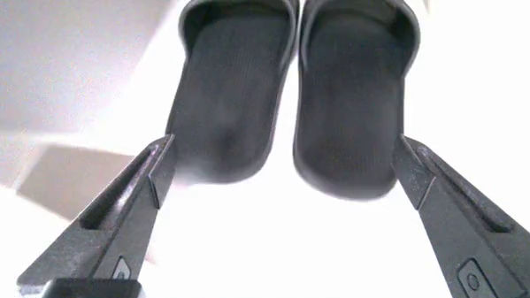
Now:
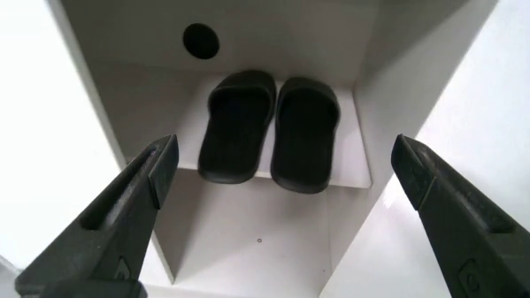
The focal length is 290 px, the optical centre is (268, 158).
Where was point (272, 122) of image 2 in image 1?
[295, 61]
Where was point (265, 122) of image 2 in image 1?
[282, 61]
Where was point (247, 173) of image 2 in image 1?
[254, 160]
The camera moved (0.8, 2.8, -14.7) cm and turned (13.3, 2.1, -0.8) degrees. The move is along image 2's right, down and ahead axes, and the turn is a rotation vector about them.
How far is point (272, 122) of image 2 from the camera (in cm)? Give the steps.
Same point in image 1: (295, 61)
Lens distortion: small
Corrected for the turn = (295, 61) rotated by (-13.3, -2.1, 0.8) degrees = (284, 132)
Parallax in x = 284 - 272 = 12 px
Pixels from centre = 284 - 268 = 16 px
Depth = (focal length · move right - pixels from centre · move ahead) / parallax = (290 · 0.8 - 16 · (-14.7)) / 12 = (232 - (-235.2)) / 12 = 467.2 / 12 = 38.9 cm
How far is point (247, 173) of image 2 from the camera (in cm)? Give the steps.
Same point in image 1: (254, 160)
Lens distortion: small
Corrected for the turn = (254, 160) rotated by (-13.3, -2.1, 0.8) degrees = (242, 228)
Parallax in y = 228 - 173 = 55 px
Pixels from centre = 228 - 158 = 70 px
Depth = (focal length · move down - pixels from centre · move ahead) / parallax = (290 · 2.8 - 70 · (-14.7)) / 55 = (812 - (-1029)) / 55 = 1841 / 55 = 33.5 cm
